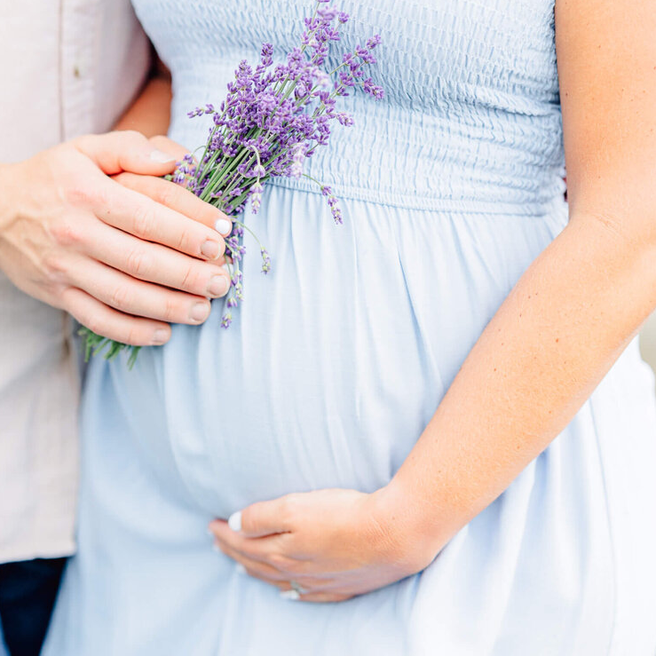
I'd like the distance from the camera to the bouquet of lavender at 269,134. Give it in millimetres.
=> 824
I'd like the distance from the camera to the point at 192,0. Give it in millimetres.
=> 915
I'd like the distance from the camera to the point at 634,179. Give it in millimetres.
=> 773
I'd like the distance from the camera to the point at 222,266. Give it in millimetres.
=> 888
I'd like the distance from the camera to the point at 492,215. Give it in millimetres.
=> 895
